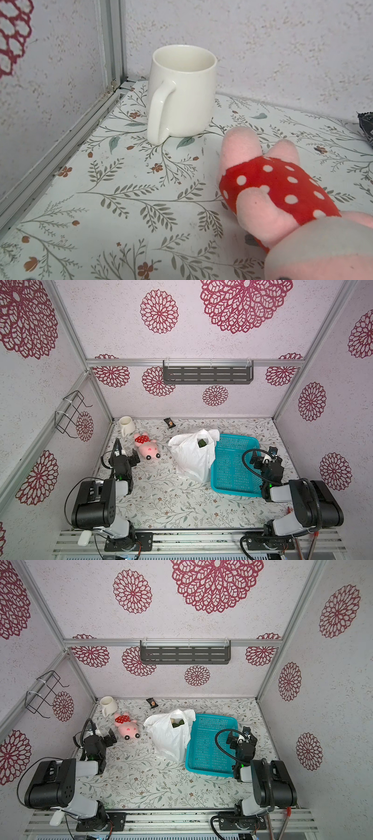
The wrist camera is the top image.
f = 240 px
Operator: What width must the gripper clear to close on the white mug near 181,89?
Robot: 8.3 centimeters
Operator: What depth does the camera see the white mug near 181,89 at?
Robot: 27.4 centimeters
